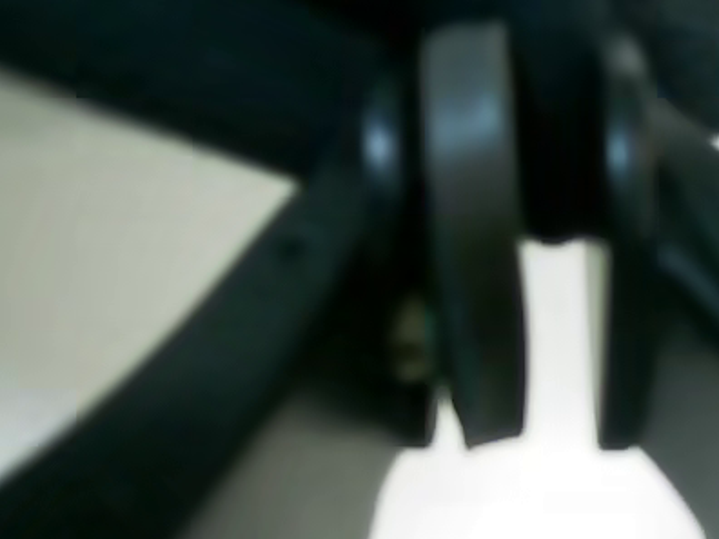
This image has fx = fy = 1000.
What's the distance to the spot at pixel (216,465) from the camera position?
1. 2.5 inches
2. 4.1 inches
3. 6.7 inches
1
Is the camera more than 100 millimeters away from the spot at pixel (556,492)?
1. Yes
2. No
1
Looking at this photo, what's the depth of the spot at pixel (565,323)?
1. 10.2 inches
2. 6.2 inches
1
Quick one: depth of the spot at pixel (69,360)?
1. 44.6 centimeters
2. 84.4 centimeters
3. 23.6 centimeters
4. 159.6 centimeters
3
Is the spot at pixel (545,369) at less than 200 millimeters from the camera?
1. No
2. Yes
1
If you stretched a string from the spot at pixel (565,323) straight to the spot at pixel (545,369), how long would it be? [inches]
0.5 inches
